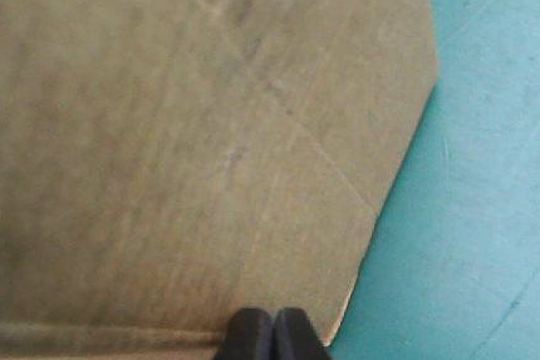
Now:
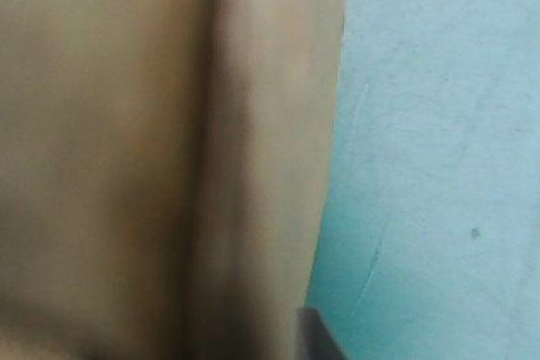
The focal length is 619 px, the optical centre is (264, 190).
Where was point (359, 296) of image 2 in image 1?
[479, 338]
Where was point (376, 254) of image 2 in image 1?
[513, 296]
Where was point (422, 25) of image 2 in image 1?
out of view
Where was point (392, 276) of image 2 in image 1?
[526, 328]
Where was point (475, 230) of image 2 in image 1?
out of view
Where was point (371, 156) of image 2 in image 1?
[536, 186]
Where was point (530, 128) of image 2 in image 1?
out of view
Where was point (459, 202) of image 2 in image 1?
out of view
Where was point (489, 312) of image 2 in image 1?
out of view
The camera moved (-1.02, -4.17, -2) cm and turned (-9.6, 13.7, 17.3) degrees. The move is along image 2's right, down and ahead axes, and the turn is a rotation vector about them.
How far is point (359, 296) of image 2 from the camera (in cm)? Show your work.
Match in image 1: (479, 338)
Lens distortion: small
With the camera's turn undone = (479, 338) rotated by (9.6, -13.7, -17.3) degrees = (339, 184)
Shift in y = 184 - 296 = -112 px
Pixels from centre = 184 - 190 = -6 px
Depth = (focal length * move down - pixels from centre * move ahead) / shift = (619 * (-4.17) - (-6) * (-2)) / (-112) = (-2581.23 - 12) / (-112) = -2593.23 / (-112) = 23.2 cm
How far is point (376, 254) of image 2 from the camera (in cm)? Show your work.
Match in image 1: (513, 296)
Lens distortion: small
With the camera's turn undone = (513, 296) rotated by (9.6, -13.7, -17.3) degrees = (358, 137)
Shift in y = 137 - 254 = -117 px
Pixels from centre = 137 - 190 = -53 px
Depth = (focal length * move down - pixels from centre * move ahead) / shift = (619 * (-4.17) - (-53) * (-2)) / (-117) = (-2581.23 - 106) / (-117) = -2687.23 / (-117) = 23.0 cm
